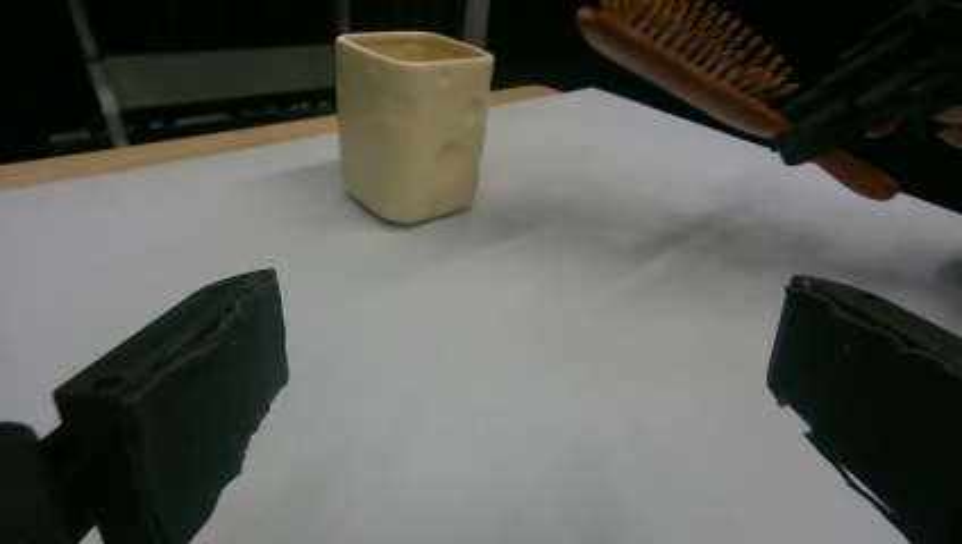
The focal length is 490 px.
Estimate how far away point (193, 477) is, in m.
0.066
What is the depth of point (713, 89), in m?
0.281
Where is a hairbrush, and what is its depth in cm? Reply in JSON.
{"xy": [677, 39], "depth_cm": 27.9}
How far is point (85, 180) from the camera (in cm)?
35.5
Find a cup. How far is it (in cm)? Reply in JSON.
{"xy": [411, 73], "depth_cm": 28.1}
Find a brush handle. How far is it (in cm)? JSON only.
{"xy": [620, 41], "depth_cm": 26.7}
